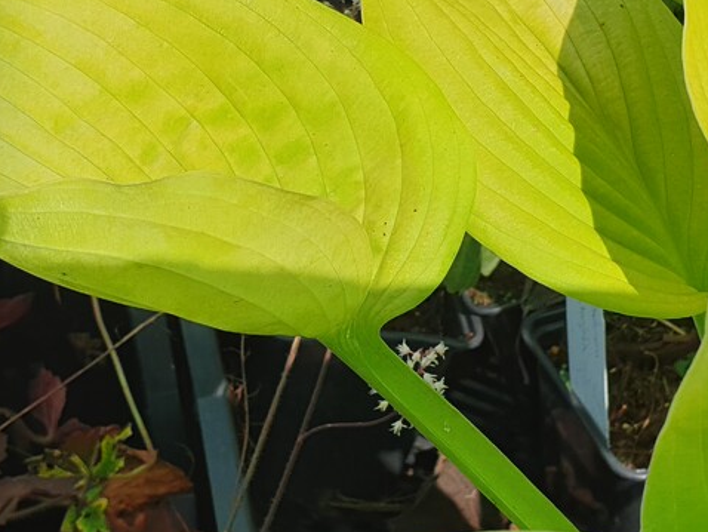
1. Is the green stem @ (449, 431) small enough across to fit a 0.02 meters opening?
yep
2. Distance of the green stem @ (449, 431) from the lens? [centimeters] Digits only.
42.7
